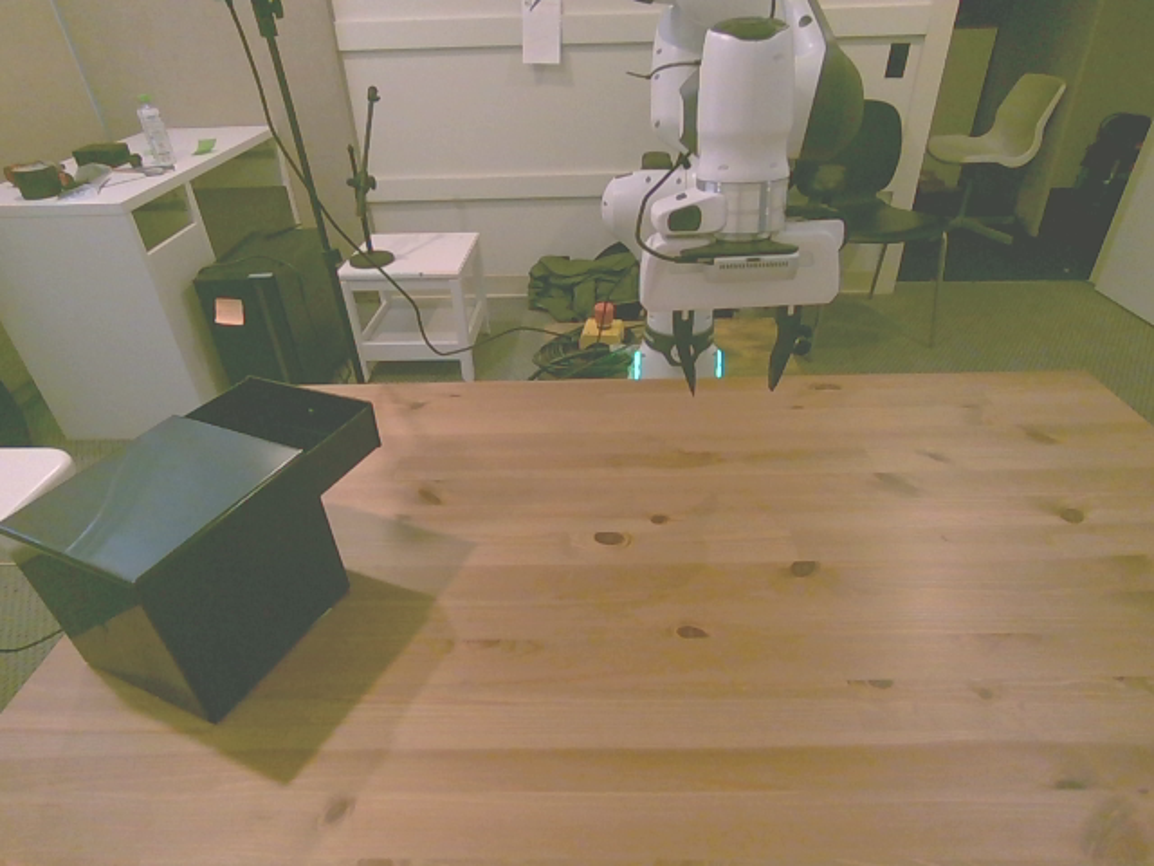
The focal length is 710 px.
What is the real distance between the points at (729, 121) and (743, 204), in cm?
7.1
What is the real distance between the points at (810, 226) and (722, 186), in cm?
10.7
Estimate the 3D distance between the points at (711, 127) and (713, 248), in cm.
10.8
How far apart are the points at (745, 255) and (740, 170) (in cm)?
8.7
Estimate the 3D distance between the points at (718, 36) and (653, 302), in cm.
23.6
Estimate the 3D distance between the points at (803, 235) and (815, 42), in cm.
21.2
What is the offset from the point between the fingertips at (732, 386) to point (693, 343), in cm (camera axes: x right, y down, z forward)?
-4.9, -4.3, -3.4
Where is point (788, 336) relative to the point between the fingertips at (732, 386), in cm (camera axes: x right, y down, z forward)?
4.9, -5.0, -3.9
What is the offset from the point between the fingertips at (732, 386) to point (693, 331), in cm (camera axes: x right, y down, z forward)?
-5.0, -5.5, -4.0
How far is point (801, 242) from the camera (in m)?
0.680
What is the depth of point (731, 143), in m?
0.623
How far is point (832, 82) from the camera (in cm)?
67.2
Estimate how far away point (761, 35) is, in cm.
58.8
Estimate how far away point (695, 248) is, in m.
0.674
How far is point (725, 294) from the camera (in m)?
0.704
